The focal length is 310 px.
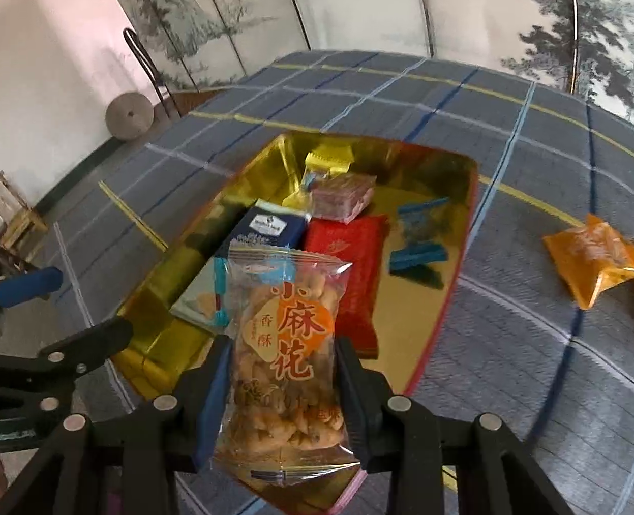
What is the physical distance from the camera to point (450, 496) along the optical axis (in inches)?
4.48

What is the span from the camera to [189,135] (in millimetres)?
444

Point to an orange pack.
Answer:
[592,265]

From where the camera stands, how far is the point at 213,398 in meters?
0.081

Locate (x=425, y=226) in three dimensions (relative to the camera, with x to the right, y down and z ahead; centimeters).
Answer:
(7.3, -2.0, 20.0)

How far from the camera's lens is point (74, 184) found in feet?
7.336

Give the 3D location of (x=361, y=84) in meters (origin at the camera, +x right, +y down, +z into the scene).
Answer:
(0.075, -0.267, 0.428)

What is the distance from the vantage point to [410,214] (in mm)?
212

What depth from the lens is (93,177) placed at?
220.6cm

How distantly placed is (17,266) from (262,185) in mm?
1884

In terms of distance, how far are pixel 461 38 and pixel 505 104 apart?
664mm

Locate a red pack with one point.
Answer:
(352, 259)

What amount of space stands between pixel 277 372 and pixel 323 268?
0.050 meters

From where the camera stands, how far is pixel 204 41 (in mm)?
1324

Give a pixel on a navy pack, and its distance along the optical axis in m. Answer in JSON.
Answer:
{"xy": [271, 229], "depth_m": 0.234}

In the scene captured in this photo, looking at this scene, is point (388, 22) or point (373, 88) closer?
point (373, 88)

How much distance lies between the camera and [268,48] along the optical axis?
3.859 ft

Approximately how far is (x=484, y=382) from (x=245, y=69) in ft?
5.455

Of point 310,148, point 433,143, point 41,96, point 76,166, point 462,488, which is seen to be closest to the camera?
point 462,488

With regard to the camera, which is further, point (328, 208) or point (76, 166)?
point (76, 166)

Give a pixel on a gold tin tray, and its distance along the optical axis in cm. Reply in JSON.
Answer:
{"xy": [449, 193], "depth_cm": 22.5}
